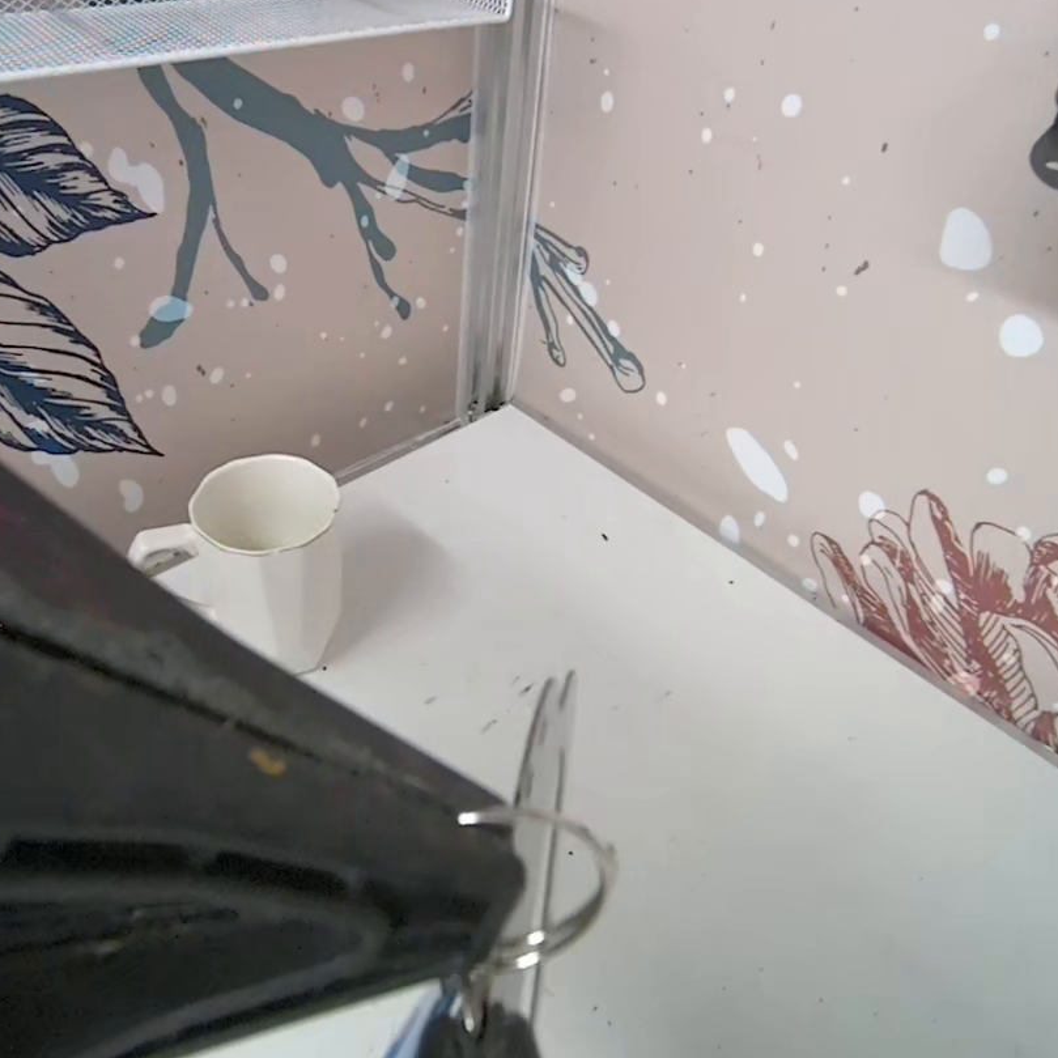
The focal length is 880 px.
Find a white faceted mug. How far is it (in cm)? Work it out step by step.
Location: (267, 573)
Endpoints: (194, 493), (340, 594)
Span in pixels = sqrt((340 - 194)^2 + (594 - 493)^2) = 178 px
Physical span: about 9.9 cm
Distance from the camera = focal length * physical span / span in pixels = 880 * 9.9 / 178 = 48.9 cm
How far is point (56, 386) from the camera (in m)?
0.574
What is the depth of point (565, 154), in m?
0.701
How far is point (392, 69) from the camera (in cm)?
63.6
